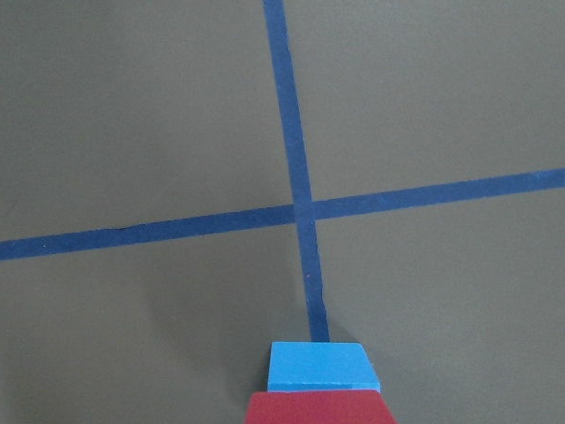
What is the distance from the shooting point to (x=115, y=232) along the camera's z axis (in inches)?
8.93

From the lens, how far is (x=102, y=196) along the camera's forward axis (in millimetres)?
226

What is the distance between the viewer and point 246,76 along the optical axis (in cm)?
22.2

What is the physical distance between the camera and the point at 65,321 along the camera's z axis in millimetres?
230

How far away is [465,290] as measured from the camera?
0.747 feet

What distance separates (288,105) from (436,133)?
0.256ft

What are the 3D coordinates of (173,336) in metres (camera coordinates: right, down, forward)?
(-0.058, 0.066, 0.230)

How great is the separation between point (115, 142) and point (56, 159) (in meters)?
0.032

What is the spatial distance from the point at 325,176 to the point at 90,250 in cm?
12.9

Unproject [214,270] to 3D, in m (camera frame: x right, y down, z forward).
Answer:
(-0.036, 0.031, 0.228)

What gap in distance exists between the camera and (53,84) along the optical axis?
223mm

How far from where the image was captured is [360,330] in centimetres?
22.9

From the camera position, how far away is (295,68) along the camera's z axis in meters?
0.222

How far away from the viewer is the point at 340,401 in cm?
15.2

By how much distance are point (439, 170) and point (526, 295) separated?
8.2cm

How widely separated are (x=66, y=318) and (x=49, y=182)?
0.072 meters

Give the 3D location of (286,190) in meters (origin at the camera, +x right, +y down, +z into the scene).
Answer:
(0.002, -0.011, 0.225)

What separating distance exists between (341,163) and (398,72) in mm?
55
